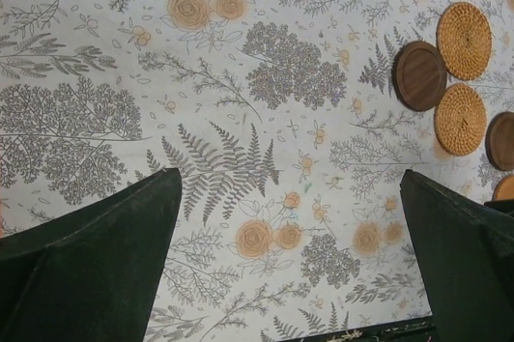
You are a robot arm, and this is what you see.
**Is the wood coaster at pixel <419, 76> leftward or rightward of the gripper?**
I'm going with right.

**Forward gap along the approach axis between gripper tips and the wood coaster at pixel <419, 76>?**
Looks like 28.3cm.

